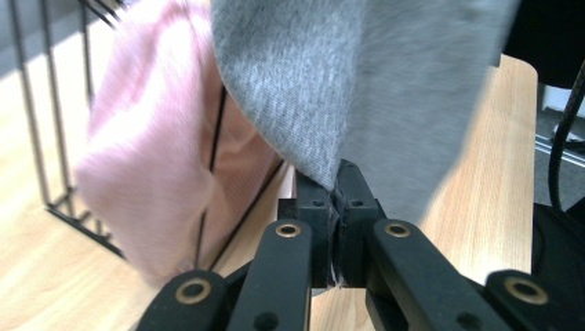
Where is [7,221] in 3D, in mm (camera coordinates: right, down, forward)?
(-250, 49, 261)

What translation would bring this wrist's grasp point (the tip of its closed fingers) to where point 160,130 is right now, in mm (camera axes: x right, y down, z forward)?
(-62, -22, 6)

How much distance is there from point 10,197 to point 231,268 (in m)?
0.215

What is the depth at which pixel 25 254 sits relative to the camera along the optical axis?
0.810ft

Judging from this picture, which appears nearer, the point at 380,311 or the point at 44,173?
the point at 380,311

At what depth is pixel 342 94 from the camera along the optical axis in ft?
0.279

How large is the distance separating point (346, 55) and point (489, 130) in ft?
1.199

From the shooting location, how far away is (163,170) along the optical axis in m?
0.127

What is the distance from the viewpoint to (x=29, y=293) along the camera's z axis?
9.12 inches

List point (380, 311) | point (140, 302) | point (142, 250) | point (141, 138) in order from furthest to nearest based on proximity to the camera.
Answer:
point (140, 302)
point (142, 250)
point (141, 138)
point (380, 311)

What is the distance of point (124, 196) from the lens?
136mm

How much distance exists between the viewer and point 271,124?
85 mm

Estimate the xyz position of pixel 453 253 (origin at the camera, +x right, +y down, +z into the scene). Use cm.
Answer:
(14.9, 8.1, 27.7)

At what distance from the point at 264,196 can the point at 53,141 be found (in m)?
0.230

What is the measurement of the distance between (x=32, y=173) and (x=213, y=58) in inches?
11.03

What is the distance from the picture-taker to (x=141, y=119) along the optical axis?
0.403 feet

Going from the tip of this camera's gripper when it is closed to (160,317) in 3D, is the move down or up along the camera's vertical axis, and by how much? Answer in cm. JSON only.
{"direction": "down", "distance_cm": 1.8}

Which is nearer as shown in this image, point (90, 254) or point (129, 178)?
point (129, 178)

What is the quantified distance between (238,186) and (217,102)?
105mm

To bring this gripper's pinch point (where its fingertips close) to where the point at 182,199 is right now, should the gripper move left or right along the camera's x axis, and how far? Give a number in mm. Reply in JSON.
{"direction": "left", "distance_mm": 62}

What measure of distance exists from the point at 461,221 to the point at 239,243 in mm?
217

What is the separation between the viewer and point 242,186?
240 mm

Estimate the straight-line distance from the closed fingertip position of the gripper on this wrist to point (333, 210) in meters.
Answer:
0.026

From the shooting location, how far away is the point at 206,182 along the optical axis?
144 millimetres

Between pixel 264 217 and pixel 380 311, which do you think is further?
pixel 264 217

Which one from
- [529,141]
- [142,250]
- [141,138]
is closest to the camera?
[141,138]

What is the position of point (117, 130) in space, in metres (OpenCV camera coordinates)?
(-0.075, -0.015, 0.127)
